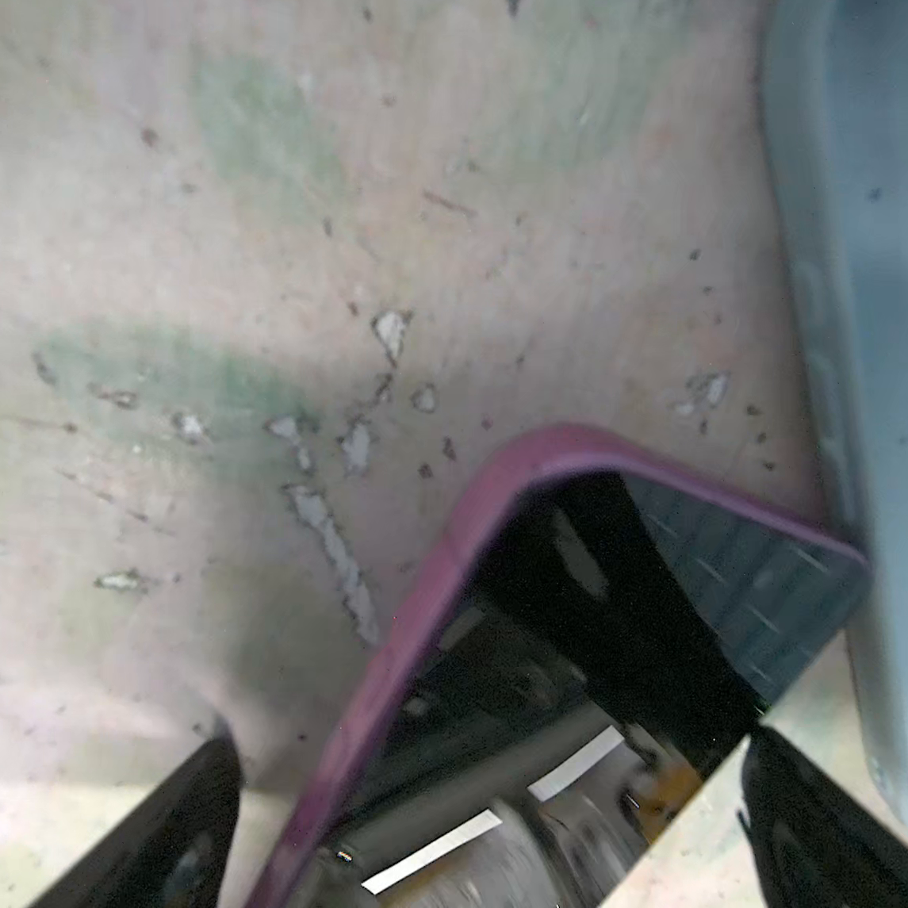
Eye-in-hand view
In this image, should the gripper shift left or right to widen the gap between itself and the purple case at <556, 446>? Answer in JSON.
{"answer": "left"}
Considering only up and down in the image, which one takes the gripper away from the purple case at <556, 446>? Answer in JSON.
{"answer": "down"}
